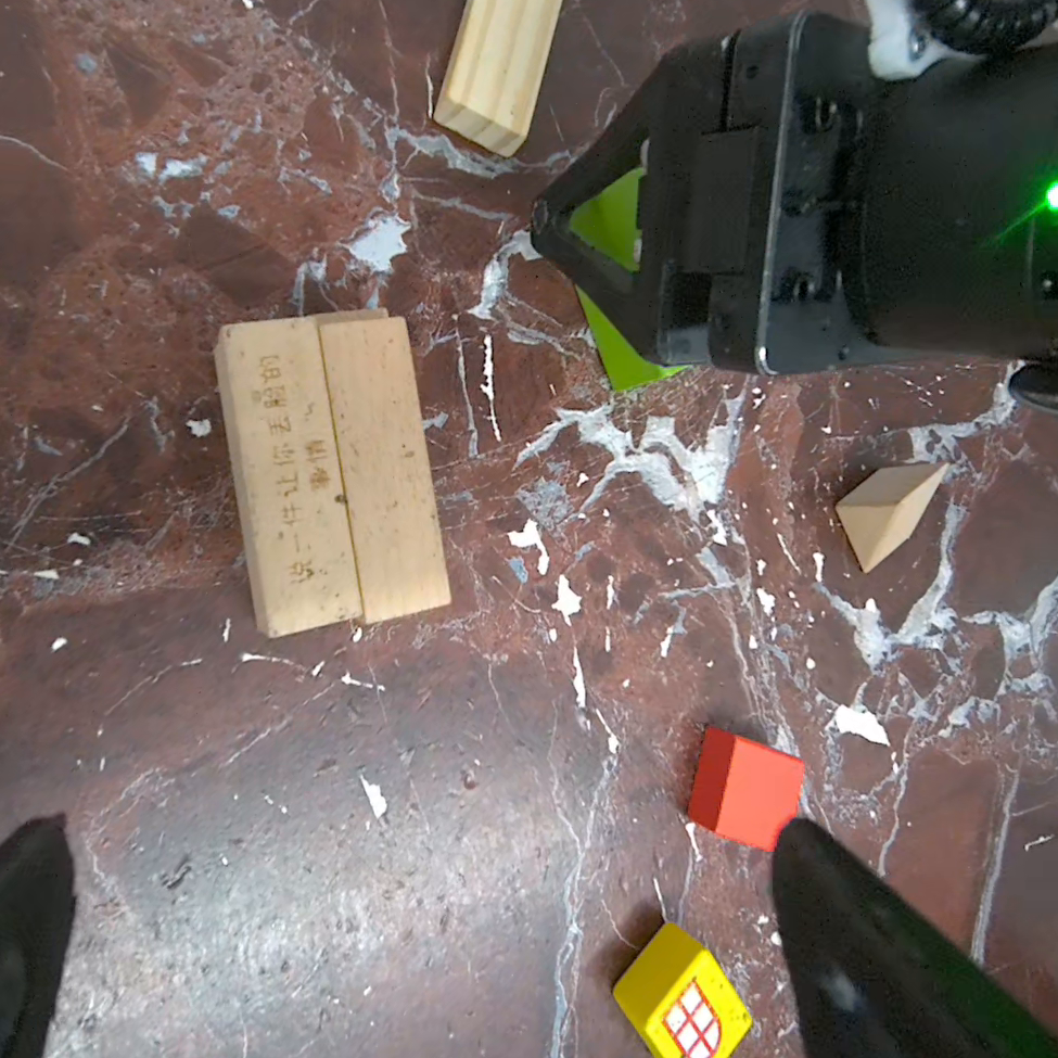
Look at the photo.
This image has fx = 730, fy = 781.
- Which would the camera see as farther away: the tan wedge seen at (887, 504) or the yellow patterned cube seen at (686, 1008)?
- The tan wedge.
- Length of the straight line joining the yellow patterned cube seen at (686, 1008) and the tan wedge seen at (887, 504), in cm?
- 17.1 centimeters.
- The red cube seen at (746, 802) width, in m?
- 0.036 meters.
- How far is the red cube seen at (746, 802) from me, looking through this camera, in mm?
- 240 millimeters.
